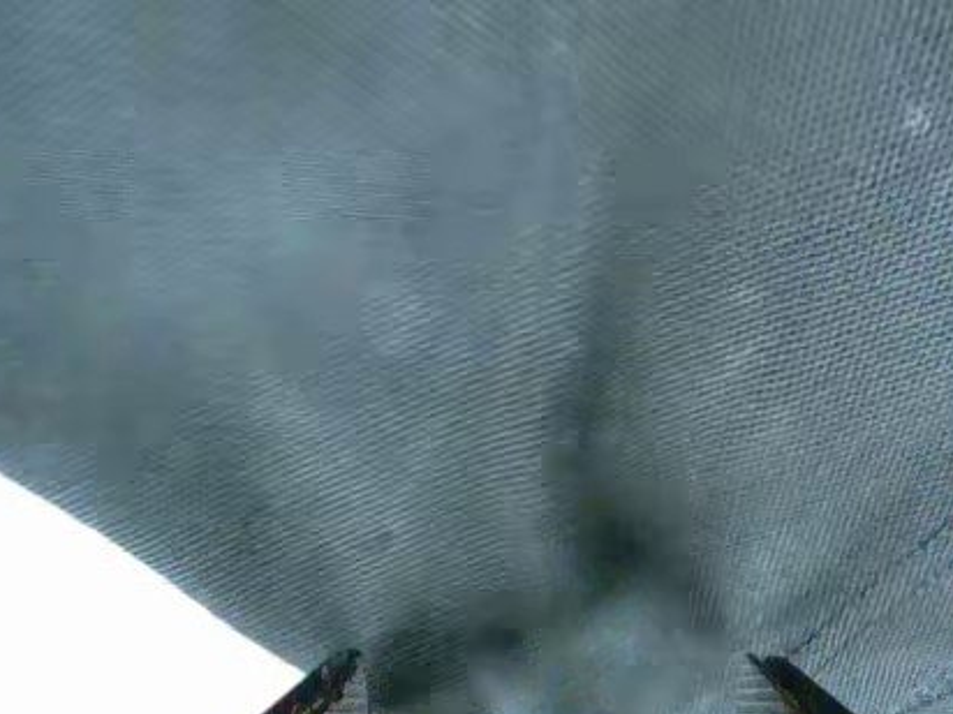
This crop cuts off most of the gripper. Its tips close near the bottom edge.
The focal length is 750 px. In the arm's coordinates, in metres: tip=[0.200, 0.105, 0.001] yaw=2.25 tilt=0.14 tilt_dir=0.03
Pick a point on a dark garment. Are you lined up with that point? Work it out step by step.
Dark garment: at (607, 343)
Where the gripper would land: (574, 645)
Offset right in the image ≈ 0.004 m
Offset up in the image ≈ 0.043 m
Image right, in the arm's axes = (cos(yaw), sin(yaw)) = (cos(2.25), sin(2.25)) = (-0.628, 0.778)
Image up, in the arm's axes = (-sin(yaw), cos(yaw)) = (-0.778, -0.628)
Move = offset right * image right + offset up * image up = 0.004 * (-0.628, 0.778) + 0.043 * (-0.778, -0.628) = (-0.036, -0.024) m
New position = tip + move = (0.200, 0.105) + (-0.036, -0.024) = (0.164, 0.081) m
Length of the move = sqrt((-0.036)^2 + (-0.024)^2) = 0.043 m
Lined up (within 0.02 m)? 0.043 >= 0.02, so no
